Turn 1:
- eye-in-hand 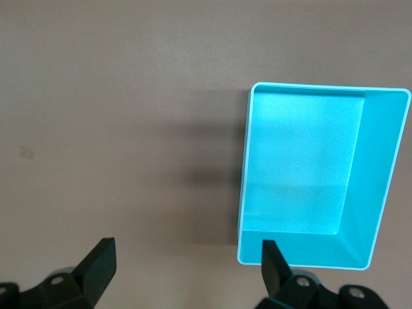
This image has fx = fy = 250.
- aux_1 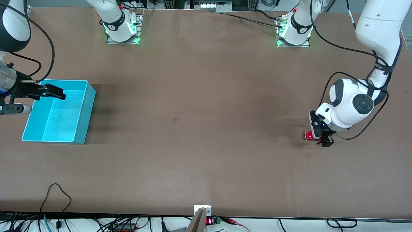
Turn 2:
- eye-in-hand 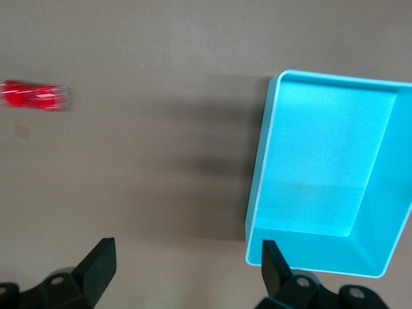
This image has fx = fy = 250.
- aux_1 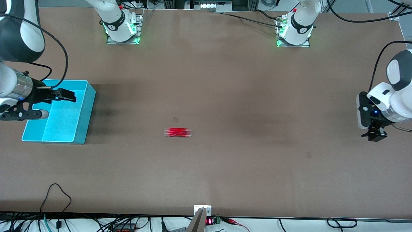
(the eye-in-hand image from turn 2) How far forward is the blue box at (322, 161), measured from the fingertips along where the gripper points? About 0.310 metres, forward only.
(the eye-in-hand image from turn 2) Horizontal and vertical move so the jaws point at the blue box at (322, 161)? Approximately 0.232 metres right and 0.013 metres up.
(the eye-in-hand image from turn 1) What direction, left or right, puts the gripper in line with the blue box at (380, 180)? Right!
